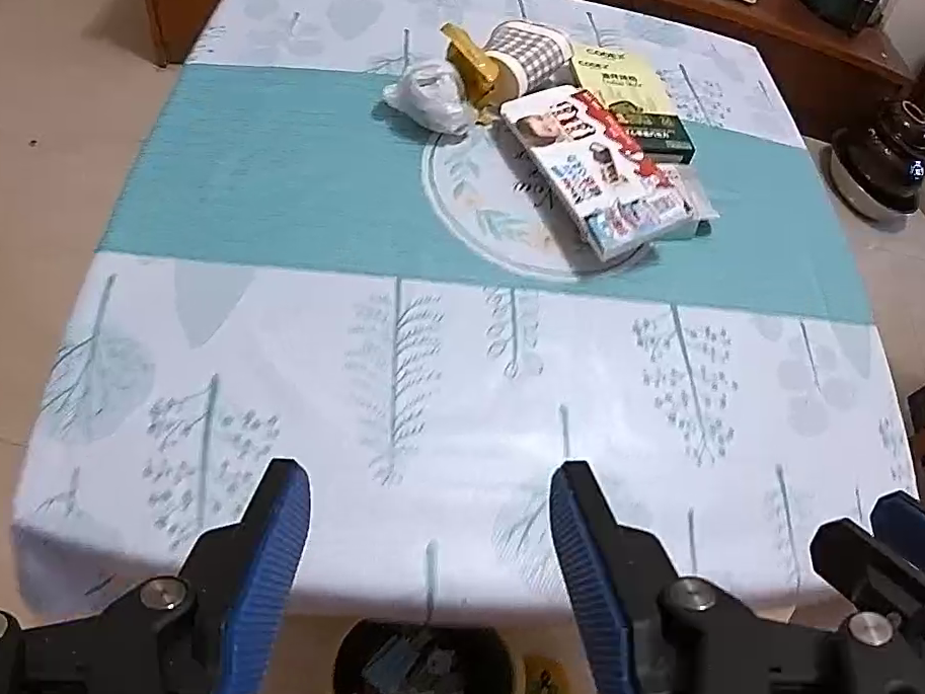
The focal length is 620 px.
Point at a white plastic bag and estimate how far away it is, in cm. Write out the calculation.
Location: (429, 92)
Endpoints: (414, 121), (458, 77)
Span in the image = sqrt((458 - 414)^2 + (121 - 77)^2) = 62 px
True span ≈ 5.1 cm
Depth = focal length * true span / span in the image = 620 * 5.1 / 62 = 51.0 cm
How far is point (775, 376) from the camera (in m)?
0.43
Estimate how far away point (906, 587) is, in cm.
11.6
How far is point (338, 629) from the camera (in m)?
0.89
